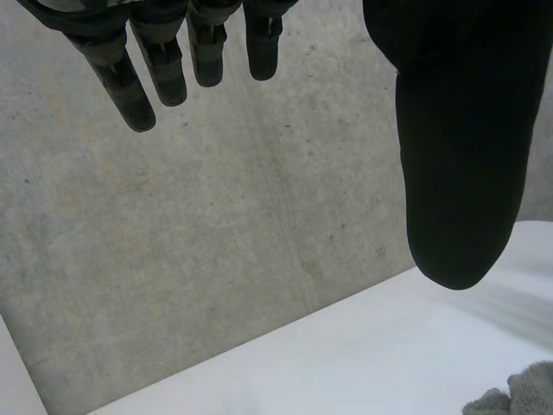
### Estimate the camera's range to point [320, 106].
76.7 centimetres.

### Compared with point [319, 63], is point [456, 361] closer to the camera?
Yes.

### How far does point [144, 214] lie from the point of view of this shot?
68.4 centimetres.

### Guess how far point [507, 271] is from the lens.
71.4 centimetres.

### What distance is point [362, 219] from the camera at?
81.4 centimetres.

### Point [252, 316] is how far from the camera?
75.8 centimetres.

